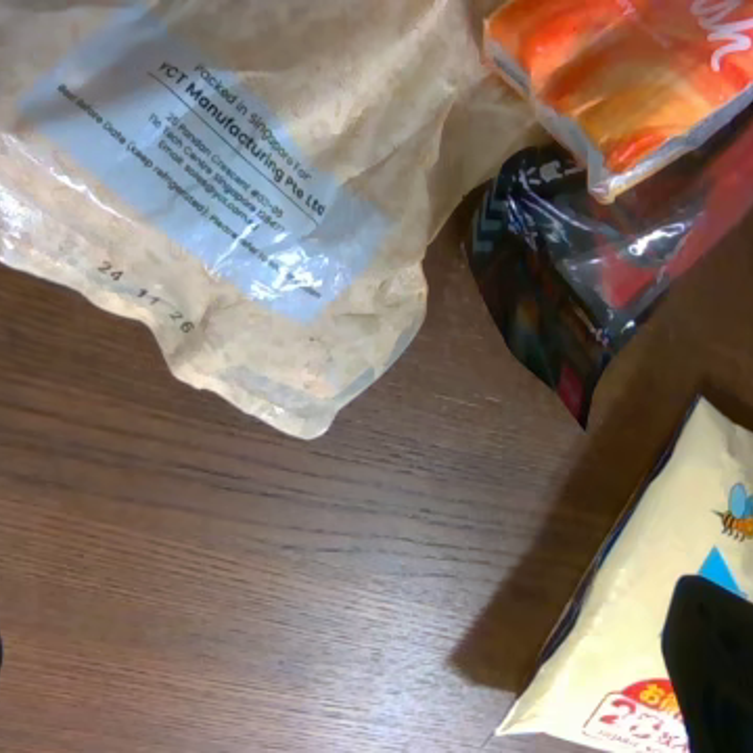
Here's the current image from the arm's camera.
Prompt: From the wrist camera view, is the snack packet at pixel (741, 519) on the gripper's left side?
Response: Nope

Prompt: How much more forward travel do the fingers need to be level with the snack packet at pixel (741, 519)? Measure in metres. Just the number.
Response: 0.103

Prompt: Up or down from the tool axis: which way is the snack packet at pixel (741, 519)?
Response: down

